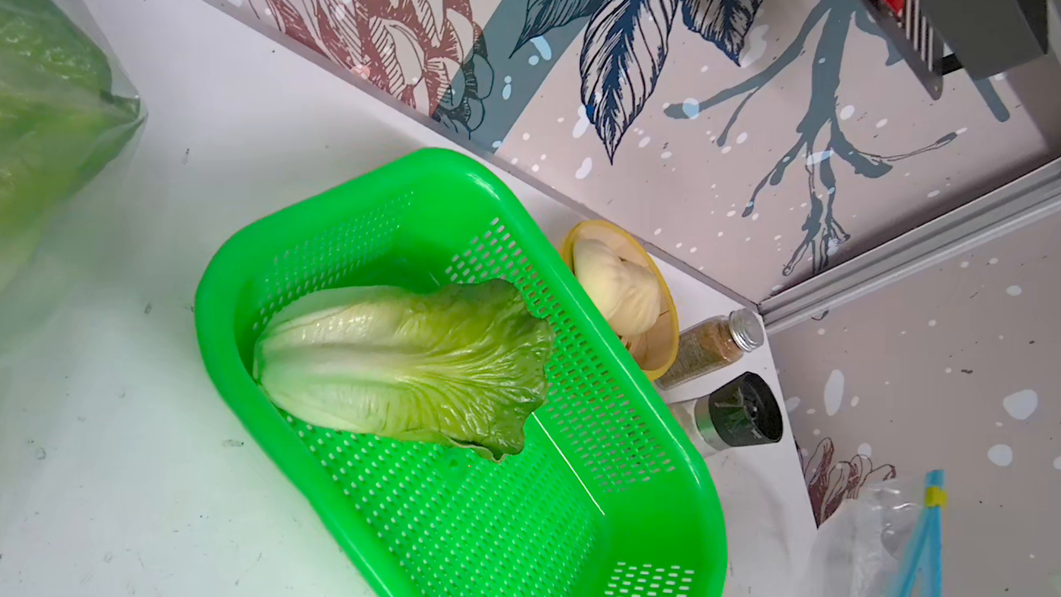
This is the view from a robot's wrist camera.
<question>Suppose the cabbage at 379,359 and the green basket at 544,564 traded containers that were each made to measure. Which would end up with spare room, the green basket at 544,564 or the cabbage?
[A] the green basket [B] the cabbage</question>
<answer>[B]</answer>
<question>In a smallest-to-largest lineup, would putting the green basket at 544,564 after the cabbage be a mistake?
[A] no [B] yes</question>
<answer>[A]</answer>
